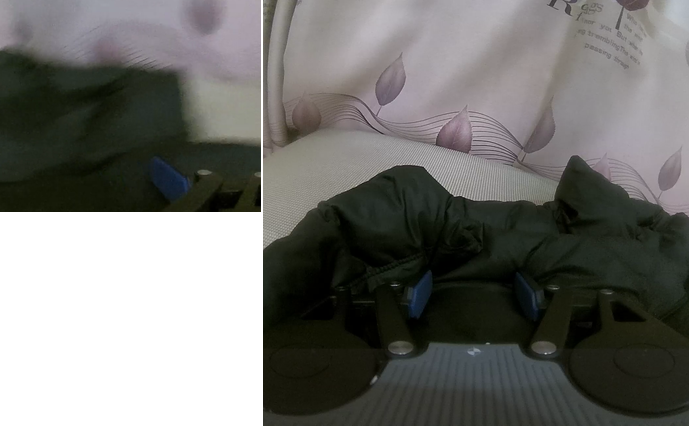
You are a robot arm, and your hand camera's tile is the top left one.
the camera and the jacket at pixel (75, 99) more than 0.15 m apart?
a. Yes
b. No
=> a
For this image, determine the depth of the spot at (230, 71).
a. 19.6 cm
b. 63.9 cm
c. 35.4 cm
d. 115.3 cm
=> c
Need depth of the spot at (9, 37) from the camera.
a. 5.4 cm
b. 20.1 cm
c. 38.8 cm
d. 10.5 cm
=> c
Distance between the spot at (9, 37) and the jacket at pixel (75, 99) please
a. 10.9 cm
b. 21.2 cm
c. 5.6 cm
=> b
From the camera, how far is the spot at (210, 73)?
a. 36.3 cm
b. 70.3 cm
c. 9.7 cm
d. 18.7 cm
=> a
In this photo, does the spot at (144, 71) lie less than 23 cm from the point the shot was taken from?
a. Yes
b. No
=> b
